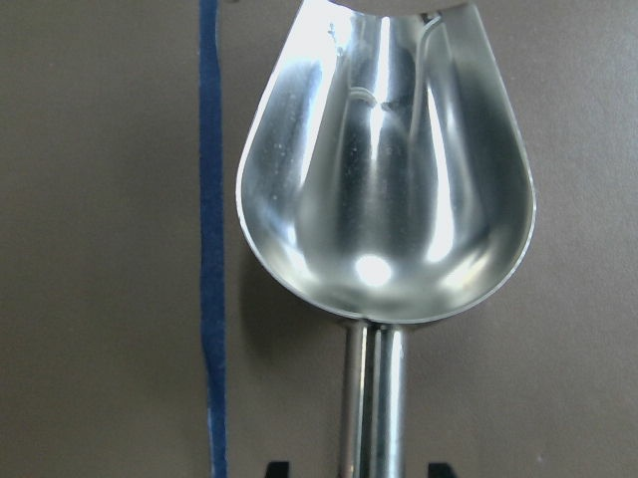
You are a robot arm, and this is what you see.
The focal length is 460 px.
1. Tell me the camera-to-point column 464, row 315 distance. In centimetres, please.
18.8 cm
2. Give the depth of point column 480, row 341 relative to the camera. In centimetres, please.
18.5 cm
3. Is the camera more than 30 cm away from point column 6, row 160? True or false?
false
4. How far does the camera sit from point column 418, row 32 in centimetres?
21.1 cm
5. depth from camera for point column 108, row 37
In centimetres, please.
21.2 cm
